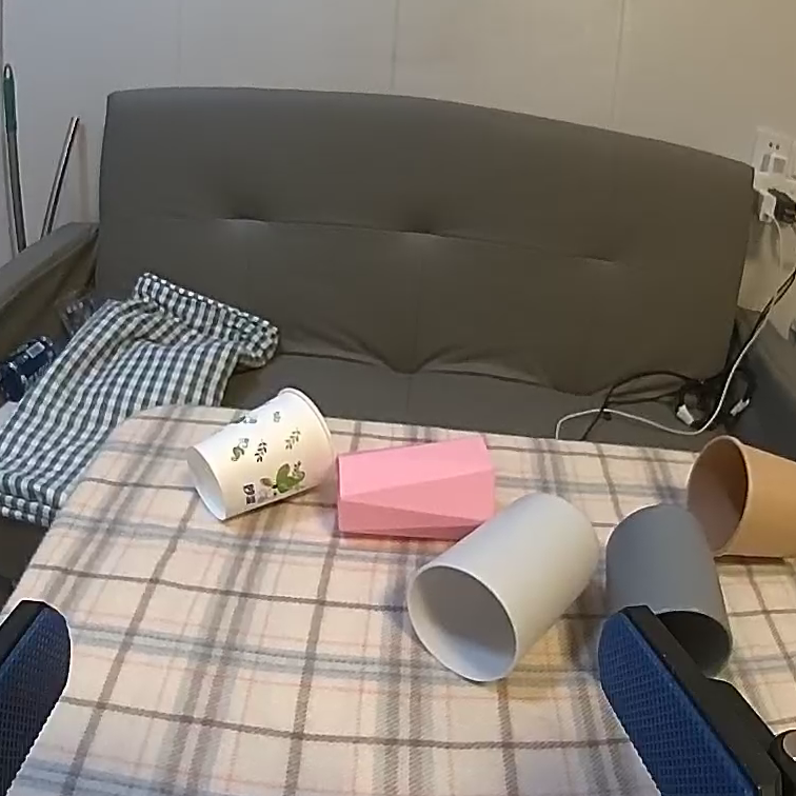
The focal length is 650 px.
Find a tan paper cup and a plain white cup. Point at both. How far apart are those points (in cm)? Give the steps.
Tan paper cup: at (756, 504), depth: about 37.0 cm
Plain white cup: at (493, 585), depth: about 29.6 cm
Gap across the image: about 21.2 cm
Depth gap = 37.0 - 29.6 = 7.4 cm
Total distance = sqrt(gap across the image^2 + depth gap^2) = sqrt(21.2^2 + 7.4^2) = 22.5 cm
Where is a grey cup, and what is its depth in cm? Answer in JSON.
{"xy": [662, 571], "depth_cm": 31.2}
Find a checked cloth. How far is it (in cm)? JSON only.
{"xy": [165, 343], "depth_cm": 97.6}
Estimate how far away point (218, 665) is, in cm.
32.5
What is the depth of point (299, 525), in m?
0.430
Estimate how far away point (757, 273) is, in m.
1.056
